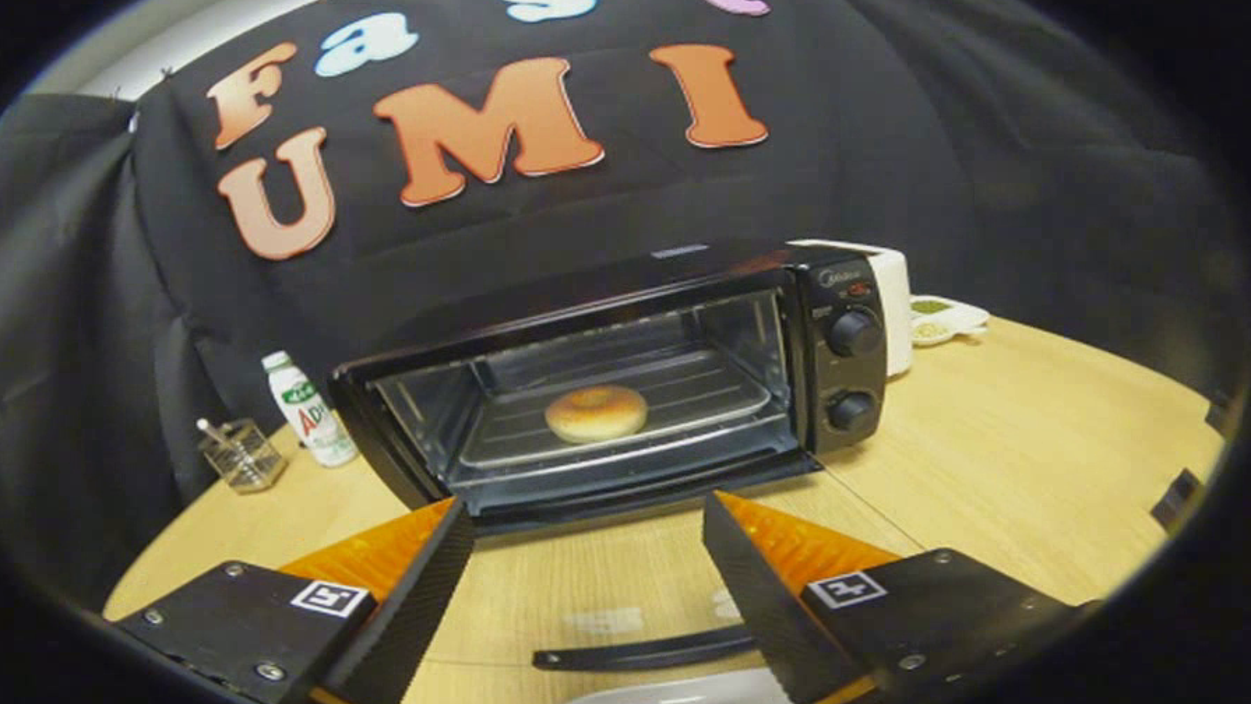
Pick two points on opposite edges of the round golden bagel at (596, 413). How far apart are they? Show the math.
Physical size: about 7.8 cm
Opposite edges: (546, 424), (647, 404)
Size in the image = sqrt((647 - 546)^2 + (424 - 404)^2) = 103 px
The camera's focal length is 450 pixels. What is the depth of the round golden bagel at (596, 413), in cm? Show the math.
Depth = focal length * physical size / size in the image = 450 * 7.8 / 103 = 34.1 cm
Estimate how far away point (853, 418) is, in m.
0.272
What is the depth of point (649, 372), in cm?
42.8
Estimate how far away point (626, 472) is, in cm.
30.9
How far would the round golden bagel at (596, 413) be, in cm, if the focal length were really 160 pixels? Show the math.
Depth = focal length * physical size / size in the image = 160 * 7.8 / 103 = 12.1 cm
